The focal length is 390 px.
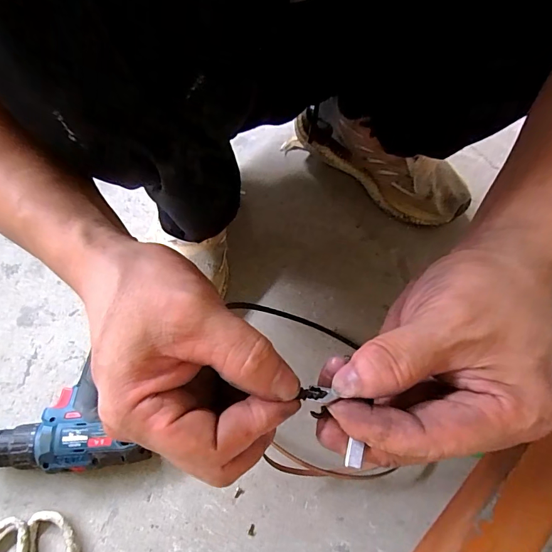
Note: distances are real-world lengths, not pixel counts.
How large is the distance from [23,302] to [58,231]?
35.7 centimetres

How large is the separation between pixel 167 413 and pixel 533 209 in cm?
21.0

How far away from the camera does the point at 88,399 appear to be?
0.380 m

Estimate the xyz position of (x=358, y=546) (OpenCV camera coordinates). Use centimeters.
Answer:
(8.2, 27.2, 36.4)

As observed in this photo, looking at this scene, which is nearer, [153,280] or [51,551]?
[153,280]

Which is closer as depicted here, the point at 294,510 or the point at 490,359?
the point at 490,359

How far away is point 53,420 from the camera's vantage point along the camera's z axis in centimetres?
36.3

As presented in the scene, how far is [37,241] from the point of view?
0.692 feet

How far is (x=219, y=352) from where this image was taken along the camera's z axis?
0.533ft

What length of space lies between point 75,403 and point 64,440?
45 millimetres

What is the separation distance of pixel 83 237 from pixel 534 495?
0.987ft

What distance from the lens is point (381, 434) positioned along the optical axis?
165mm

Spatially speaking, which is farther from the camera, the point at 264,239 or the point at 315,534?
the point at 264,239

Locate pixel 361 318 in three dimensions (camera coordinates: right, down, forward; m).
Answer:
(0.107, 0.061, 0.522)

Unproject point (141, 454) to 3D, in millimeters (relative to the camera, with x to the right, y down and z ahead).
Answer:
(-138, 183, 360)

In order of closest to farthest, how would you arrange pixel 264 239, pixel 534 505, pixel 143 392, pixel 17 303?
pixel 143 392 < pixel 534 505 < pixel 17 303 < pixel 264 239

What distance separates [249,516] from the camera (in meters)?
0.366

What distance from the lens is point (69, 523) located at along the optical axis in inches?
13.24

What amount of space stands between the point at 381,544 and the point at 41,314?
48.1 centimetres

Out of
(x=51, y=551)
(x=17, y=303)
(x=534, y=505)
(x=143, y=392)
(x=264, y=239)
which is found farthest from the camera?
(x=264, y=239)

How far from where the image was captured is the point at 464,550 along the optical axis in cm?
21.7

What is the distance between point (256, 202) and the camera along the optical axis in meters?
0.645

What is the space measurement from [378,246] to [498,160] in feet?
1.022
